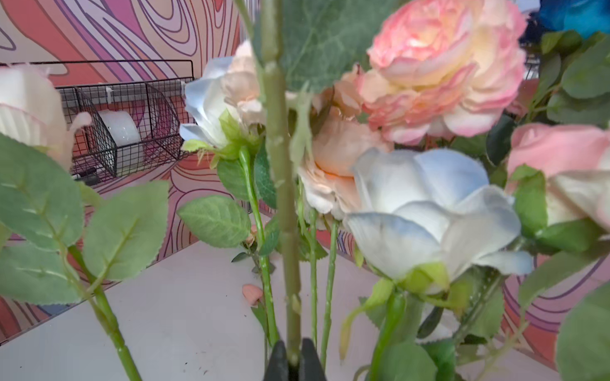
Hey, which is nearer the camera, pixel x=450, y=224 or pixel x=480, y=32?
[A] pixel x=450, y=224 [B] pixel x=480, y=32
A

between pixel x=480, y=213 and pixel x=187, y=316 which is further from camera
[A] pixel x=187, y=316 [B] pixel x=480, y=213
A

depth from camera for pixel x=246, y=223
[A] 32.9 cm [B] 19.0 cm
B

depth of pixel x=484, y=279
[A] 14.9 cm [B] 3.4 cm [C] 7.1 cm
A

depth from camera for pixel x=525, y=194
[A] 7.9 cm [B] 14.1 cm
B

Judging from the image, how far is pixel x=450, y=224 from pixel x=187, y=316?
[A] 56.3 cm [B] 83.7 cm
A

